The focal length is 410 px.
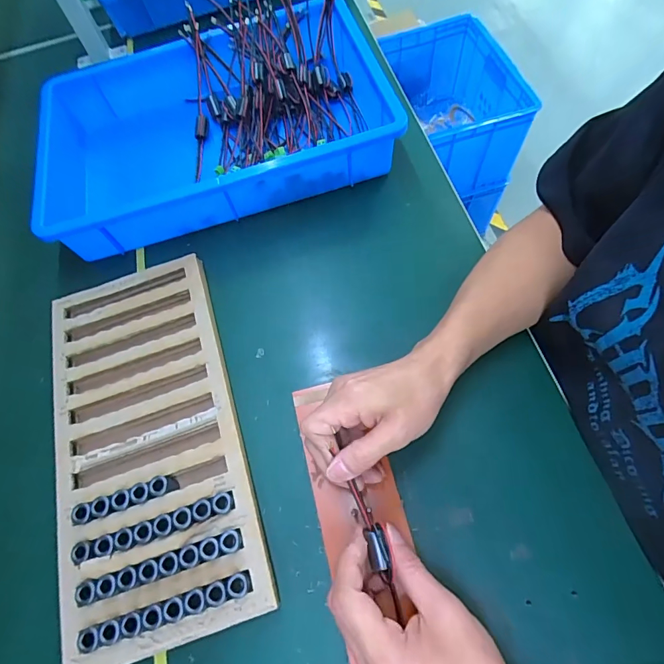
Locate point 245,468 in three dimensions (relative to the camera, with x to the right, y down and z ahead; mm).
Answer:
(-79, 123, 369)

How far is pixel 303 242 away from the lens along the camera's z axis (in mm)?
494

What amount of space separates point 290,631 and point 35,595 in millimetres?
232

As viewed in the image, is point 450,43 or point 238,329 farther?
point 450,43

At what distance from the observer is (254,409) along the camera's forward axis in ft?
1.35

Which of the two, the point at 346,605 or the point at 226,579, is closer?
the point at 346,605

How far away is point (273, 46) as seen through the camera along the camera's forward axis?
0.53 meters

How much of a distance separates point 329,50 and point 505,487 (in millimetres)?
581

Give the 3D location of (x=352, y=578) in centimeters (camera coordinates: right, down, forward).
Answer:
(1.3, 16.2, 27.4)

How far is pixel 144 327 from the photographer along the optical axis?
0.43m

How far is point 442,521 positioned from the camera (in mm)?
354

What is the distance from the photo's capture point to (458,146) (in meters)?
0.93

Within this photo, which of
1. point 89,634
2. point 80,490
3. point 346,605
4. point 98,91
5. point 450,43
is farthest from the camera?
point 450,43

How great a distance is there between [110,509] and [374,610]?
9.37 inches

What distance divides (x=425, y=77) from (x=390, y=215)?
837 millimetres

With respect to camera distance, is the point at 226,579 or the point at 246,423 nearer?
the point at 226,579

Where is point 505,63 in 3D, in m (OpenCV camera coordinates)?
(0.395, -0.617, 0.960)

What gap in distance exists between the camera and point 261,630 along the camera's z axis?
1.084ft

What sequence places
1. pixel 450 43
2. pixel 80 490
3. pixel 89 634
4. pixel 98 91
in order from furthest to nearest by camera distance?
1. pixel 450 43
2. pixel 98 91
3. pixel 80 490
4. pixel 89 634

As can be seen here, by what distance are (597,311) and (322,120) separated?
393mm

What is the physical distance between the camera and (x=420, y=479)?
0.36 m

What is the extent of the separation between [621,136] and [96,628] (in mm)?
550

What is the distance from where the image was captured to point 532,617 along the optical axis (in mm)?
327
